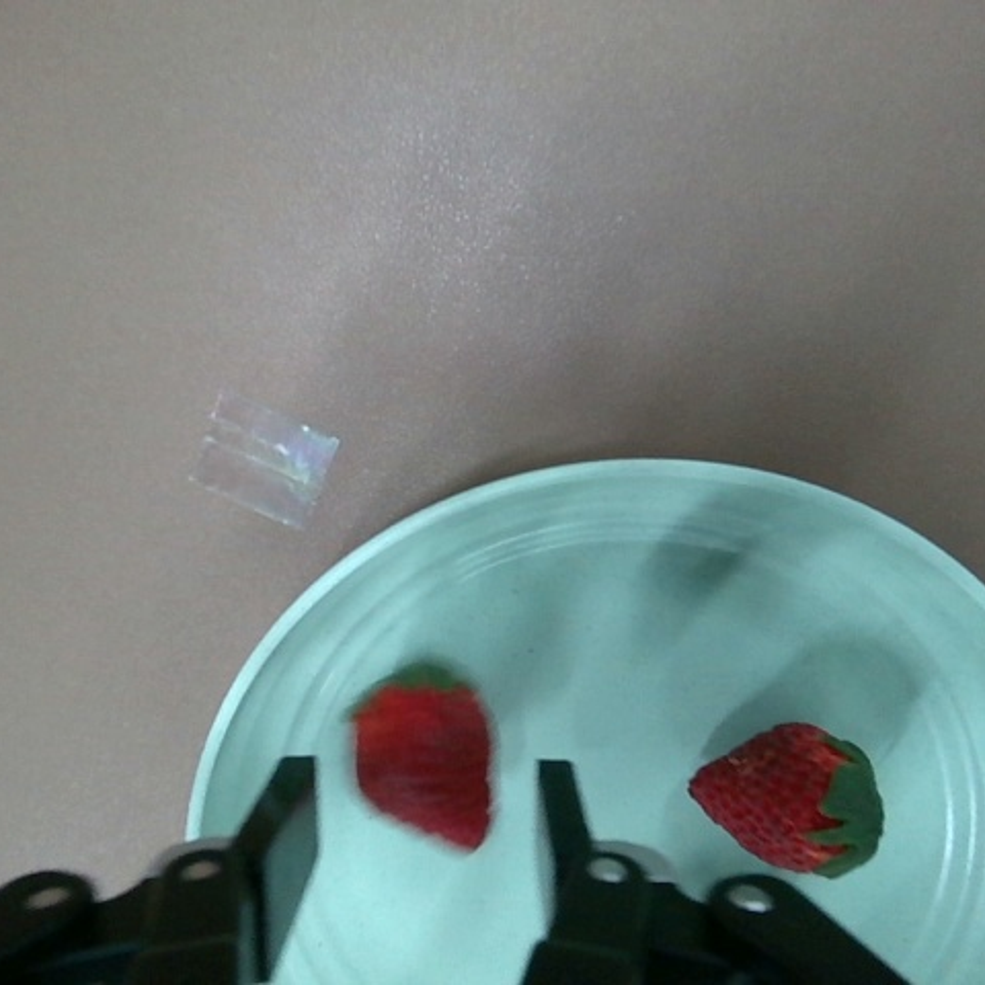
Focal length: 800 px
| the mint-green plate seen at (x=643, y=614) left/right of gripper | right |
| camera depth of the strawberry seen at (x=793, y=791) (cm) | 16.5 |
| the strawberry seen at (x=793, y=791) left-right relation to gripper | right |
